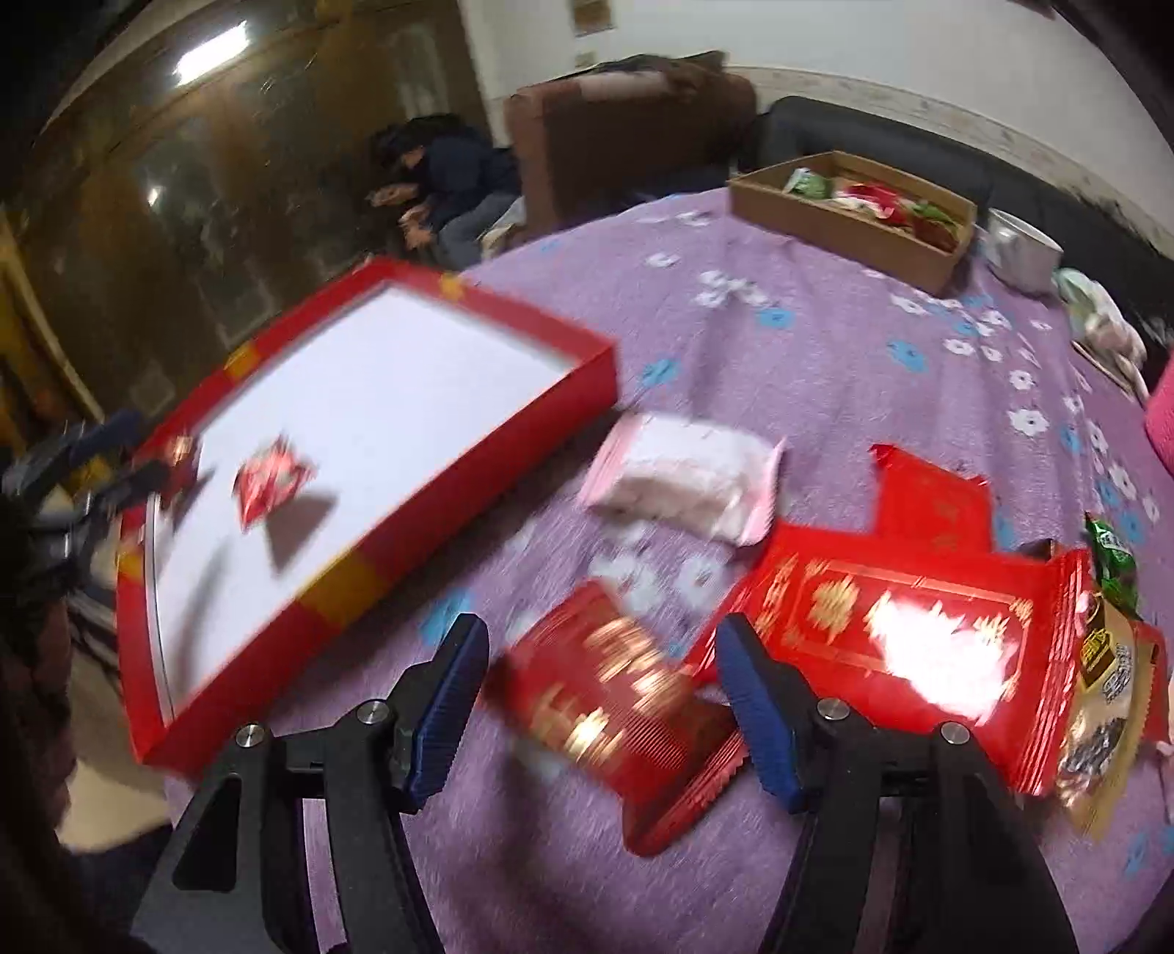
Relative to the red snack packet at pixel column 585, row 680, the red box at pixel column 511, row 376 is, in the camera's directions, 38 mm to the left, 107 mm up and 96 mm forward.
Since the pink Lotso packet at pixel column 706, row 478 won't move, the red box at pixel column 511, row 376 must go to the right in the image to meet it.
Looking at the image, the red box at pixel column 511, row 376 is positioned relative to the brown cardboard tray at pixel column 760, row 200 in this vertical direction: down.
Which way the brown cardboard tray at pixel column 760, row 200 moves to reach the red box at pixel column 511, row 376, left or right in the image: left.
toward the brown cardboard tray at pixel column 760, row 200, the camera-relative depth direction for the red snack packet at pixel column 585, row 680: farther
Along the image's vertical axis, the pink Lotso packet at pixel column 706, row 478 is displaced from the red snack packet at pixel column 585, row 680 in this direction: up.
the brown cardboard tray at pixel column 760, row 200 is the destination; in depth from the camera, the pink Lotso packet at pixel column 706, row 478 goes farther
